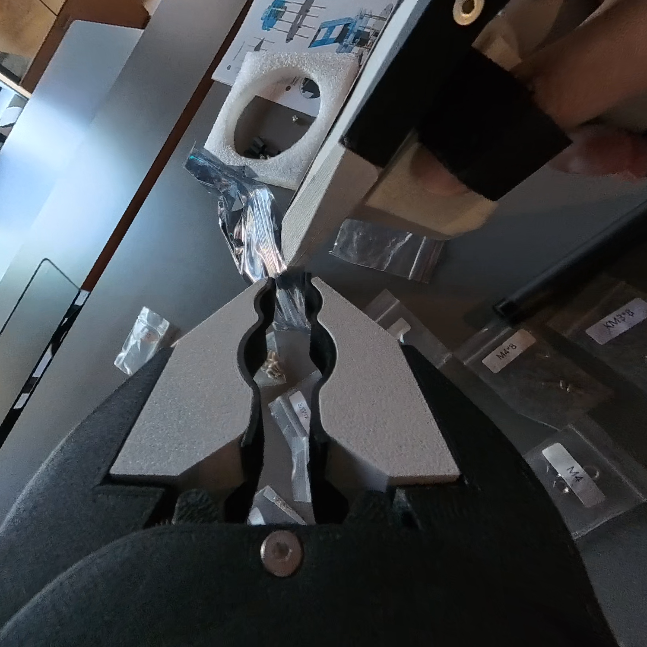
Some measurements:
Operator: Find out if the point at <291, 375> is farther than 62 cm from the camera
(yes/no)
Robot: no
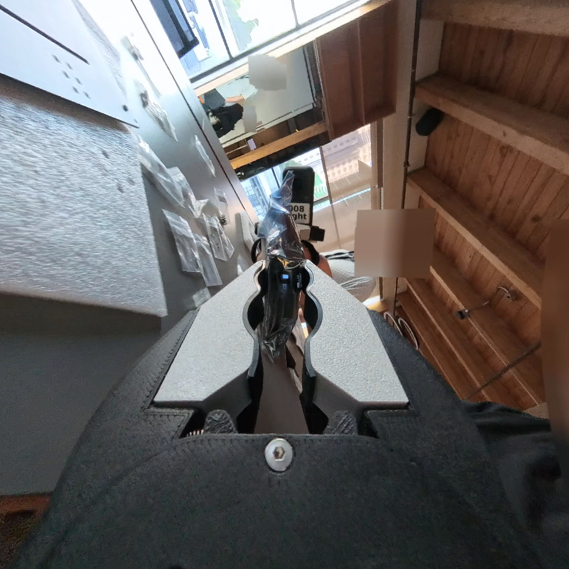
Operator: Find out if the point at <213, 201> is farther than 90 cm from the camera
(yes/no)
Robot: no
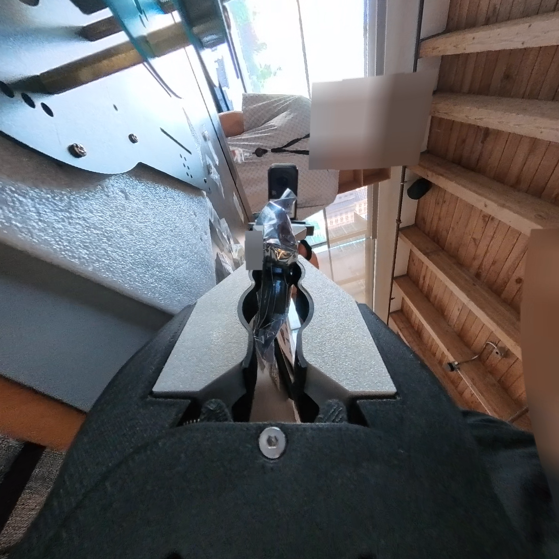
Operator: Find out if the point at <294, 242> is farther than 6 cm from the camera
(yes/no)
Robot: yes
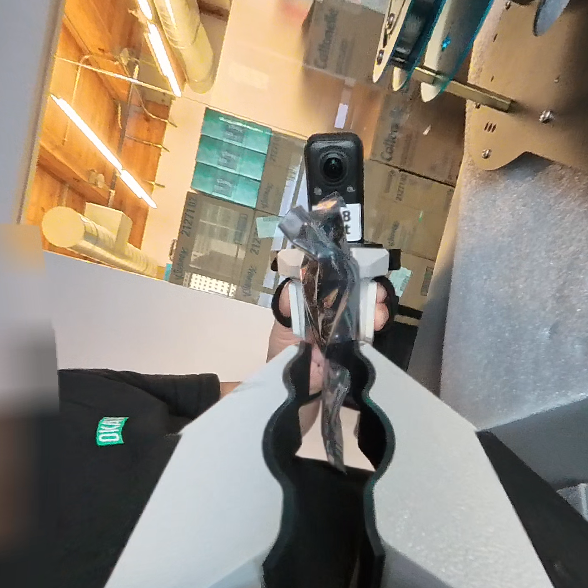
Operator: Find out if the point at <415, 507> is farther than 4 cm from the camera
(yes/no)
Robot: yes
